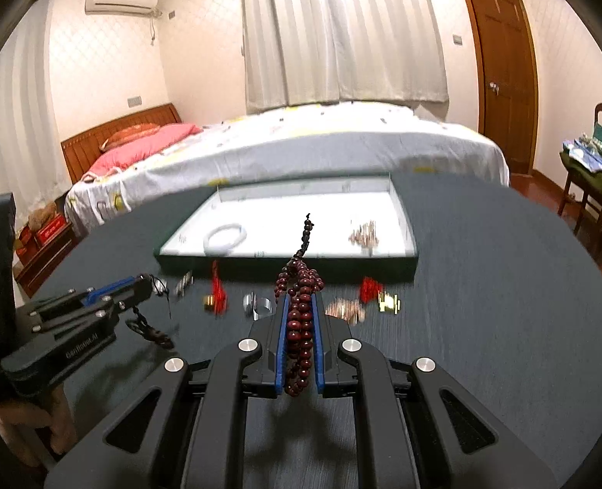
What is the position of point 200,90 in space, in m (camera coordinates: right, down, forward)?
(-0.946, -1.449, 1.753)

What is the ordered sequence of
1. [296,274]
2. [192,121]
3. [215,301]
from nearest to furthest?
1. [296,274]
2. [215,301]
3. [192,121]

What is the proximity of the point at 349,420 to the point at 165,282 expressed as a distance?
0.888ft

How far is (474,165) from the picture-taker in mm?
479

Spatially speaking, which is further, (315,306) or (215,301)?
(215,301)

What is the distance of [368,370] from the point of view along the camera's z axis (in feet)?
0.202

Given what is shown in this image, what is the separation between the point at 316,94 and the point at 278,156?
138.9 cm

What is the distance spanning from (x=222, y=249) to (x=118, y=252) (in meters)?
0.270

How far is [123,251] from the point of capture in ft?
1.246

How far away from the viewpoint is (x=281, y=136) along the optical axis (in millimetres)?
613

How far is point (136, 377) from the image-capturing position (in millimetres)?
165

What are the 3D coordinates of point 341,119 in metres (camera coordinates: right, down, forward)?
(0.144, -0.443, 0.759)

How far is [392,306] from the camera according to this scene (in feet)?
0.657

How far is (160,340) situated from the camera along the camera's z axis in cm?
17.5

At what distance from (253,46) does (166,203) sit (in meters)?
1.700

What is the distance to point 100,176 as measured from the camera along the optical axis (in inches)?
37.10

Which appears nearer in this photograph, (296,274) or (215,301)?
(296,274)

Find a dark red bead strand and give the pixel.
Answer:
[299, 331]
